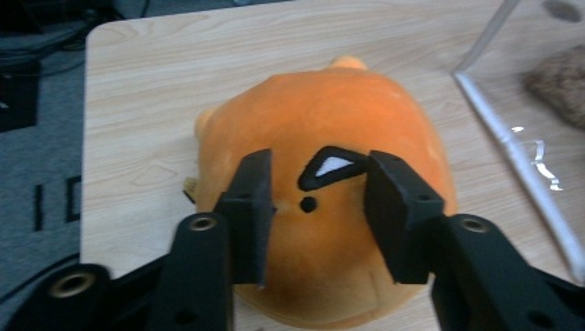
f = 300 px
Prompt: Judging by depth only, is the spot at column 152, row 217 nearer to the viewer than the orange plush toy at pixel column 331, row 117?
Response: No

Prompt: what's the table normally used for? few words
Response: working at or putting things on

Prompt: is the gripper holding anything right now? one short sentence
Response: It doesn't look like it's gripping anything; its jaws are open with the orange plush between them.

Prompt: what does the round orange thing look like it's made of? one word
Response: fabric

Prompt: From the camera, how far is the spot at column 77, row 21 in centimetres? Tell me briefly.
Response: 119.9 cm or so.

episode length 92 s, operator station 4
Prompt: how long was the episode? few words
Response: 92 s

